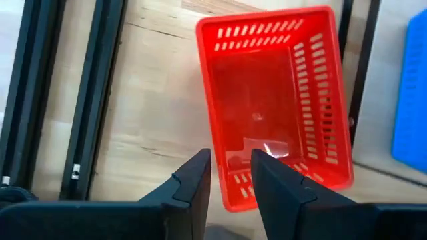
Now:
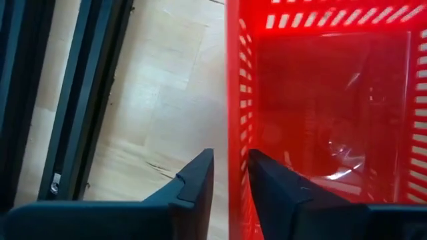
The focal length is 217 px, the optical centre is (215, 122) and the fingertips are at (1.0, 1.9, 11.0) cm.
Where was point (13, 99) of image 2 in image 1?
[31, 113]
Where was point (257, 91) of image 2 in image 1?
[216, 89]
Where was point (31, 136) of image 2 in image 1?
[42, 142]
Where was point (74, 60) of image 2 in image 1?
[85, 82]
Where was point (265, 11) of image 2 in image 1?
[214, 42]
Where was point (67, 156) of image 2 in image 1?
[84, 152]
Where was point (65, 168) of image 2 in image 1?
[83, 161]
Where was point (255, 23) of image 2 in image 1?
[209, 48]
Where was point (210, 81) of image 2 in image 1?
[180, 86]
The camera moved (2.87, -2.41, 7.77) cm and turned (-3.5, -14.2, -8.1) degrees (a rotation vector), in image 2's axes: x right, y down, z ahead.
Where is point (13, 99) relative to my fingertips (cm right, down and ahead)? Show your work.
Match in image 1: (31, 113)
Lens distortion: small
With the camera's turn undone = (31, 113) rotated by (3.5, 14.2, 8.1) degrees = (111, 83)
Parallax in x = 111 - 13 = 98 px
Pixels from centre = 111 - 215 = -104 px
Depth = (focal length * move right - pixels from centre * move ahead) / parallax = (217 * 2.87 - (-104) * 7.77) / 98 = (622.79 - (-808.08)) / 98 = 1430.87 / 98 = 14.6 cm
Right of the camera: about -13.8 cm
Down from the camera: about -1.6 cm
Offset = (right, down, depth) - fingertips = (-13.8, -1.6, 14.6) - (1.0, 1.9, 11.0) = (-14.8, -3.5, 3.6) cm
Between the fingers? no
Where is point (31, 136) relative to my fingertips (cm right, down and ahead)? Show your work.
Match in image 1: (42, 142)
Lens distortion: small
With the camera's turn undone = (42, 142) rotated by (3.5, 14.2, 8.1) degrees = (117, 109)
Parallax in x = 117 - 31 = 86 px
Pixels from centre = 117 - 215 = -98 px
Depth = (focal length * move right - pixels from centre * move ahead) / parallax = (217 * 2.87 - (-98) * 7.77) / 86 = (622.79 - (-761.46)) / 86 = 1384.25 / 86 = 16.1 cm
Right of the camera: about -13.8 cm
Down from the camera: about 1.1 cm
Offset = (right, down, depth) - fingertips = (-13.8, 1.1, 16.1) - (1.0, 1.9, 11.0) = (-14.8, -0.8, 5.1) cm
Between the fingers? no
